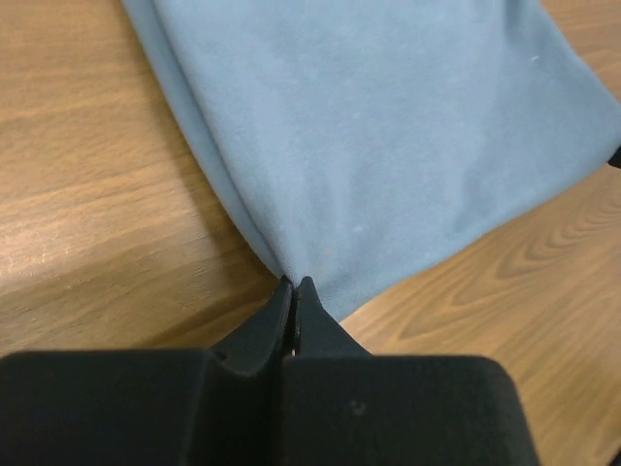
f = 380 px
distance from camera to the point at (290, 211)? A rough figure will do. Use a full sentence. Measured from the camera, the point at (290, 211) is 7 in away.
Could you tell me how far apart the point at (200, 316) and the point at (290, 211) really are? A rough figure will do. Use a full sentence. Measured in 3D, the distance from the point at (200, 316) to the point at (290, 211) is 2 in.
How far is the point at (482, 229) located from the point at (72, 300)? A rough figure will do. Use a full sentence. distance from the point at (482, 229) to the point at (72, 300) is roughly 8 in
Of the point at (72, 300) and the point at (523, 214), is the latter farther from the camera? Write 1 for yes and 0 for no. 1
quick q: the point at (482, 229) farther from cam than the point at (200, 316)? Write 1 for yes and 0 for no. 1
